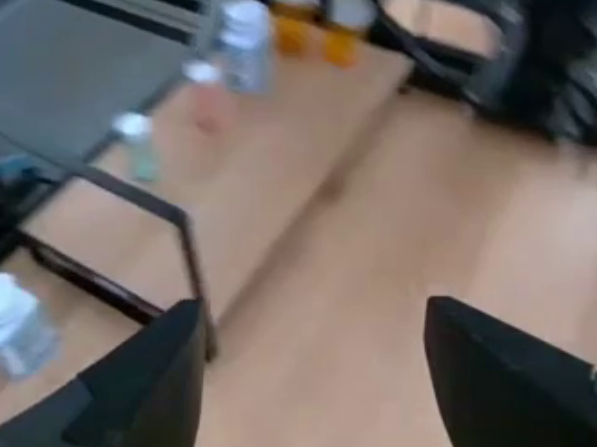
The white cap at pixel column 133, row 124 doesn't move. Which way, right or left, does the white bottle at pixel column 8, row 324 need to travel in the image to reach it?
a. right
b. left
a
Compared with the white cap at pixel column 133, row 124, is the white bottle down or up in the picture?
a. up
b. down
b
